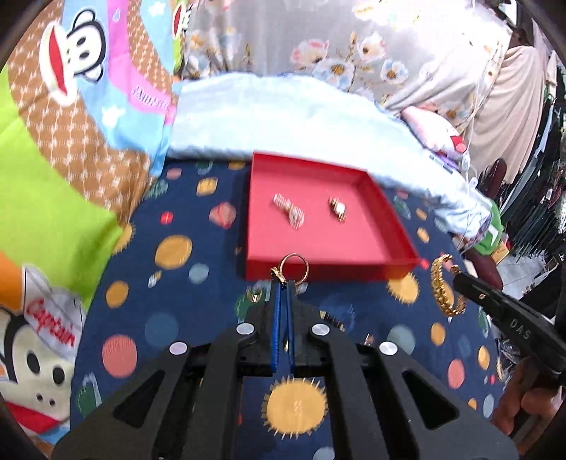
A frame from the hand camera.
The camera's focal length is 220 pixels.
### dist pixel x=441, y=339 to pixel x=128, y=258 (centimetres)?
47.3 cm

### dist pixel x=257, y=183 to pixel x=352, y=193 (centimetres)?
20.0 cm

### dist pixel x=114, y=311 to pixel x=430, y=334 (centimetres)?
42.6 cm

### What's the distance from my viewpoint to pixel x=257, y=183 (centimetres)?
39.4 cm

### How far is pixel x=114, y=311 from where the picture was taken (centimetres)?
18.4 cm

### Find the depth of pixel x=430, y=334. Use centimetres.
24.3 cm

